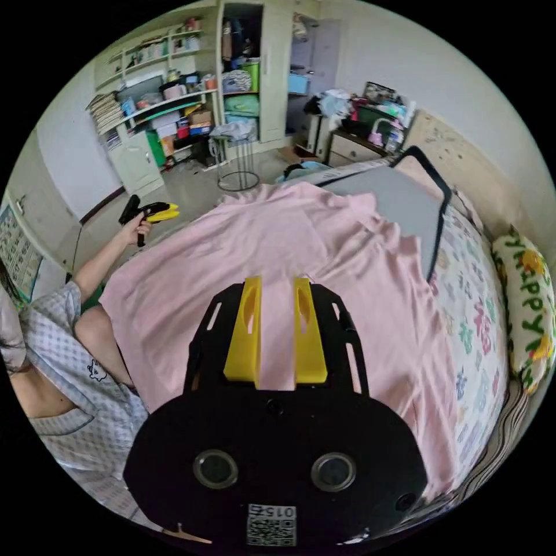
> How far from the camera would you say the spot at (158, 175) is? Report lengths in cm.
Around 134.7 cm
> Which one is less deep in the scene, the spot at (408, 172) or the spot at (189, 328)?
The spot at (189, 328)
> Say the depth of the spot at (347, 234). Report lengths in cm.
Around 40.7 cm
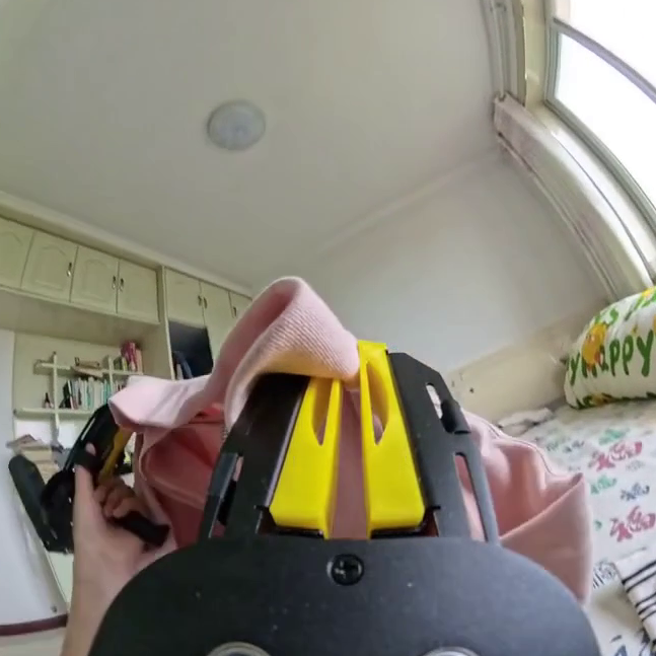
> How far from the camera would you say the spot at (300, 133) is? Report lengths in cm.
Around 192.1 cm
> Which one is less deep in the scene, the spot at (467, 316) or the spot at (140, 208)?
The spot at (140, 208)
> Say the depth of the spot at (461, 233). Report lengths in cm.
Around 259.1 cm
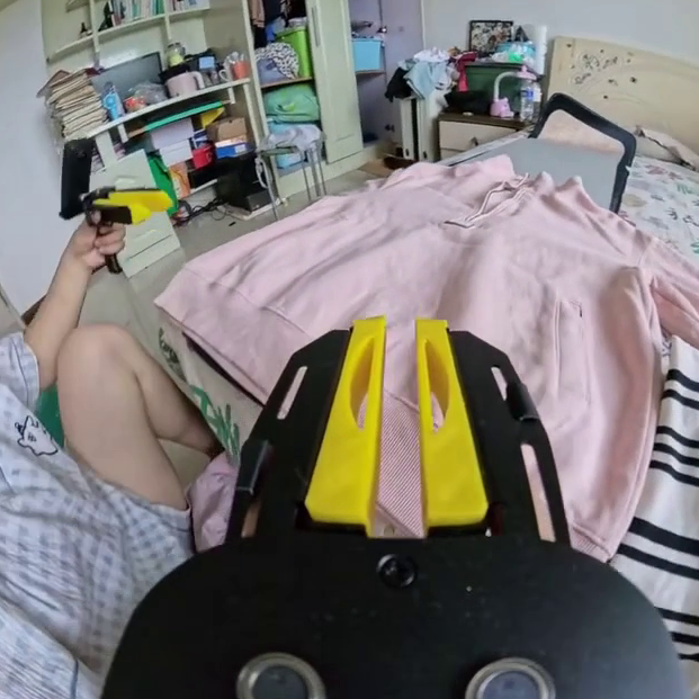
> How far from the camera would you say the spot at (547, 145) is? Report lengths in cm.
Around 104.0 cm
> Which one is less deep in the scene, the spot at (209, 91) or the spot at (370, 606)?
The spot at (370, 606)
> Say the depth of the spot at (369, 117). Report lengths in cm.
Around 264.2 cm
